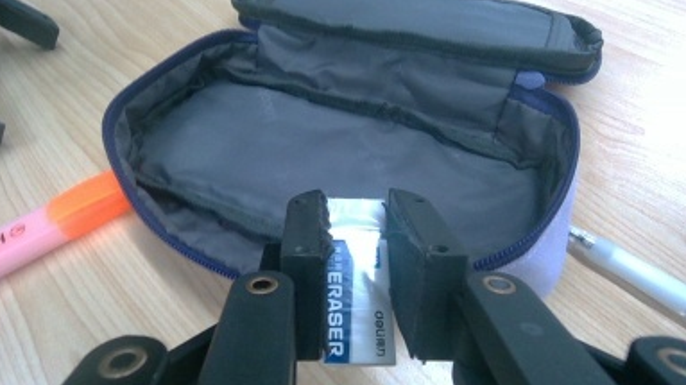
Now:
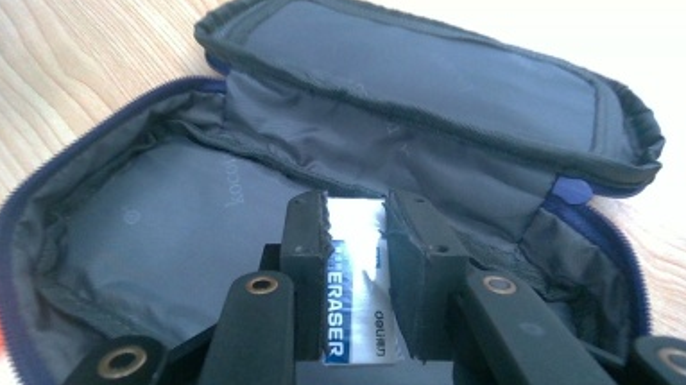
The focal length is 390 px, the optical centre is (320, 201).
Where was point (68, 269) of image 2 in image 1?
[147, 166]
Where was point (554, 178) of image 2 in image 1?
[515, 72]
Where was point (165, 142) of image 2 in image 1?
[212, 84]
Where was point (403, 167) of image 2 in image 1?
[400, 84]
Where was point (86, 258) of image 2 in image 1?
[162, 158]
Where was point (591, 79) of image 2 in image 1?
[549, 12]
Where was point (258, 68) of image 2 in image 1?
[283, 20]
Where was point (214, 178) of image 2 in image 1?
[252, 104]
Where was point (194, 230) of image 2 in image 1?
[240, 138]
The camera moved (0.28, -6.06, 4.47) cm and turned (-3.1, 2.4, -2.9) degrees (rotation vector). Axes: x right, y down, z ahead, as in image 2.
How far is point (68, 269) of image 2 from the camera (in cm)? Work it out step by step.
Same point in image 1: (147, 166)
Lens distortion: small
With the camera's turn undone = (147, 166) rotated by (3.1, -2.4, 2.9) degrees = (128, 134)
Parallax in y = 134 - 269 = -135 px
Pixels from centre = 134 - 201 = -67 px
Depth = (focal length · move down - pixels from centre · move ahead) / parallax = (390 · (-6.06) - (-67) · 4.47) / (-135) = (-2363.4 - (-299.49)) / (-135) = -2063.91 / (-135) = 15.3 cm
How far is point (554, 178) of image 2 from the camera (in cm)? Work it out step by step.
Same point in image 1: (515, 72)
Lens distortion: small
With the camera's turn undone = (515, 72) rotated by (3.1, -2.4, 2.9) degrees = (505, 61)
Parallax in y = 61 - 178 = -117 px
Pixels from centre = 61 - 201 = -140 px
Depth = (focal length · move down - pixels from centre · move ahead) / parallax = (390 · (-6.06) - (-140) · 4.47) / (-117) = (-2363.4 - (-625.8)) / (-117) = -1737.6 / (-117) = 14.9 cm
